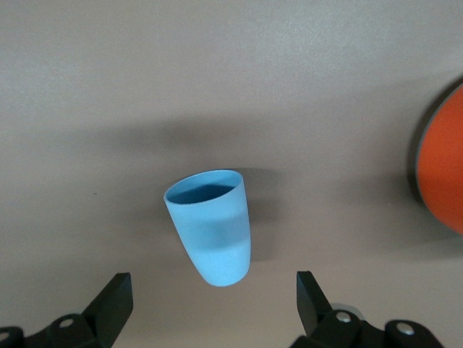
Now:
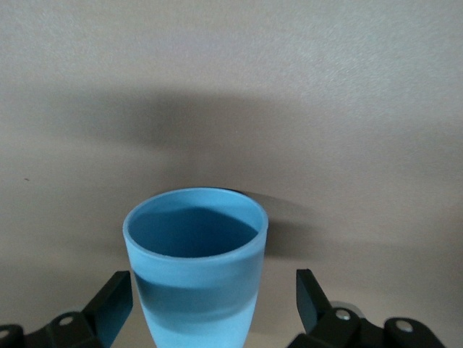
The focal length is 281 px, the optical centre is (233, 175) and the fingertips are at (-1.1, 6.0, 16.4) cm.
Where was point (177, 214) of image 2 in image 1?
[193, 191]
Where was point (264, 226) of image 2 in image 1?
[241, 181]
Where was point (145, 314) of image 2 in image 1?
[187, 250]
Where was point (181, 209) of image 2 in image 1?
[195, 187]
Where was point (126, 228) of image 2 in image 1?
[166, 200]
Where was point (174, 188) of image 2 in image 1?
[188, 175]
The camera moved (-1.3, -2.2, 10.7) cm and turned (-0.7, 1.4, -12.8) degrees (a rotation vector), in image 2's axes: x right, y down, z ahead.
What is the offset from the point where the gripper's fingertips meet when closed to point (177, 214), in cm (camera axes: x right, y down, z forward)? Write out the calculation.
Same point in image 1: (193, 191)
Lens distortion: small
Without the rotation = (193, 191) rotated by (0.7, -1.4, 12.8) degrees = (184, 178)
Shift in y = 178 − 214 = -36 px
Pixels from centre = 178 − 175 = 3 px
Depth = (focal length × move down − pixels from centre × move ahead) ÷ shift = (281 × (-2.2) − 3 × 10.7) ÷ (-36) = (-618.2 − 32.1) ÷ (-36) = -650.3 ÷ (-36) = 18.1 cm
Right of the camera = (x − centre x) × depth ÷ focal length = (177 − 233) × 18.1 ÷ 281 = -3.6 cm
Down from the camera = (y − centre y) × depth ÷ focal length = (214 − 175) × 18.1 ÷ 281 = 2.5 cm
Offset = (right, down, depth) − fingertips = (-3.6, 2.5, 18.1) − (-1.1, 6.0, 16.4) = (-2.5, -3.5, 1.7) cm
Would the fingertips close on that exact spot? no
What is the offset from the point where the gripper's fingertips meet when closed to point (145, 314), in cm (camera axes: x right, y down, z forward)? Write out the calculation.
Same point in image 1: (187, 250)
Lens distortion: small
Without the rotation = (187, 250) rotated by (0.7, -1.4, 12.8) degrees = (165, 234)
Shift in y = 234 − 314 = -80 px
Pixels from centre = 234 − 175 = 59 px
Depth = (focal length × move down − pixels from centre × move ahead) ÷ shift = (281 × (-2.2) − 59 × 10.7) ÷ (-80) = (-618.2 − 631.3) ÷ (-80) = -1249.5 ÷ (-80) = 15.6 cm
Right of the camera = (x − centre x) × depth ÷ focal length = (145 − 233) × 15.6 ÷ 281 = -4.9 cm
Down from the camera = (y − centre y) × depth ÷ focal length = (314 − 175) × 15.6 ÷ 281 = 7.7 cm
Offset = (right, down, depth) − fingertips = (-4.9, 7.7, 15.6) − (-1.1, 6.0, 16.4) = (-3.8, 1.7, -0.8) cm
Would the fingertips close on that exact spot? maybe
